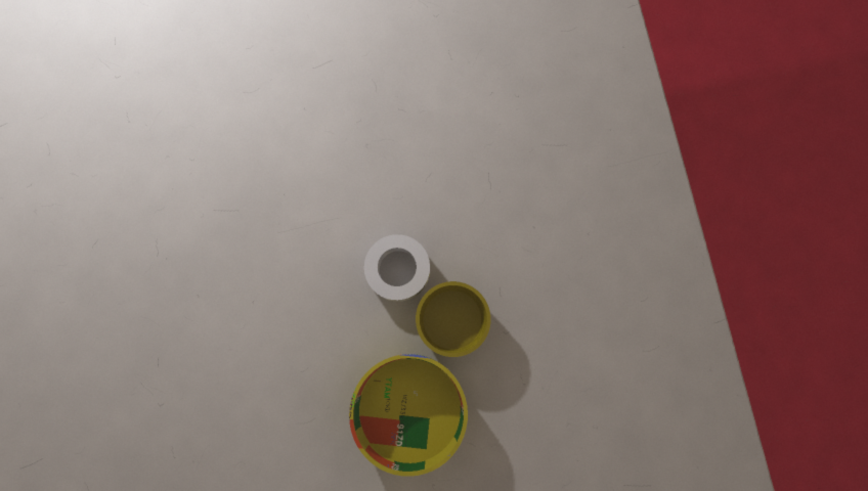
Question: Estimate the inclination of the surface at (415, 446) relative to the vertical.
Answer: 90 deg

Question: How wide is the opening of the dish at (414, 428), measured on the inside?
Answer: 8.5 centimetres

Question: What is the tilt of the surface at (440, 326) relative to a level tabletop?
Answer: 0 deg

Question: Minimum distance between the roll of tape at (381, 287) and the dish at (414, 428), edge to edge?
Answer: 4.4 centimetres

